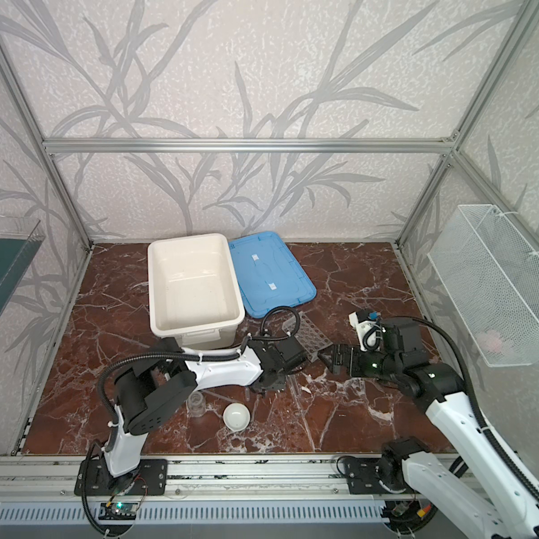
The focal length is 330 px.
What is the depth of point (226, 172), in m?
1.063
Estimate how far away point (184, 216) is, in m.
1.200
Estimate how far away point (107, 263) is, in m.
1.179
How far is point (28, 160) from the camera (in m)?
0.935
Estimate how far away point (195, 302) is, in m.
1.064
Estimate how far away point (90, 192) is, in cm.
110.8
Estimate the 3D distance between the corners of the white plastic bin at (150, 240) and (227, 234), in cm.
23.3
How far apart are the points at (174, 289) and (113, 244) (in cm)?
32.6
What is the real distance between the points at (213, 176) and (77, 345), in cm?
66.5
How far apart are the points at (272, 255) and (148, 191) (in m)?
0.484
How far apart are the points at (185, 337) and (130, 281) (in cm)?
39.4
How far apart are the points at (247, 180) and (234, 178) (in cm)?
4.3
